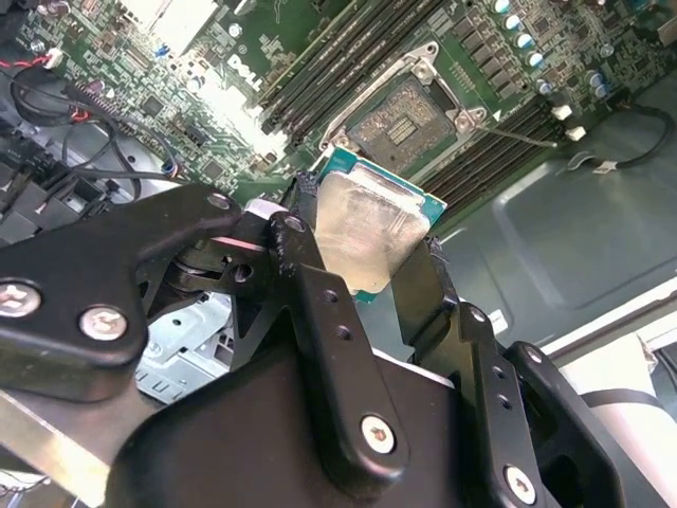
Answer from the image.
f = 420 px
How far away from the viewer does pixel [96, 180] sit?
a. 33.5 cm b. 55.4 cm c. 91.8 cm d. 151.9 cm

a

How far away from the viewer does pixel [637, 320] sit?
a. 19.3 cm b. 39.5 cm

a

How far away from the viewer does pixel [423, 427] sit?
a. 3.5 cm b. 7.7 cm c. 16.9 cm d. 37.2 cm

b

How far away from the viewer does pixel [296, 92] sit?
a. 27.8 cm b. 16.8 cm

a

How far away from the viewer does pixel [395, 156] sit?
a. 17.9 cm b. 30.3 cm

b

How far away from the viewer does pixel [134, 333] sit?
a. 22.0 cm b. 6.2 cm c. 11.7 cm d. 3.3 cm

b

